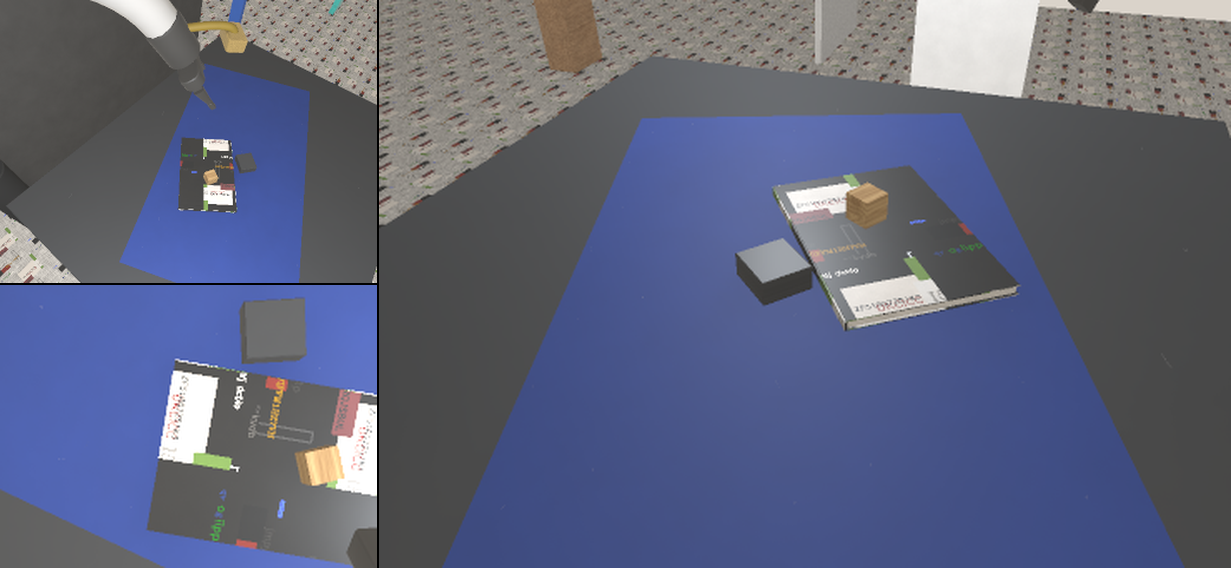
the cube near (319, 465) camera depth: 29.2 cm.
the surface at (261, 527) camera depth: 31.3 cm.
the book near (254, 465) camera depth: 31.5 cm.
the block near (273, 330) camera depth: 30.9 cm.
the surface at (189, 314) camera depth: 33.0 cm.
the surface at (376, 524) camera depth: 31.6 cm.
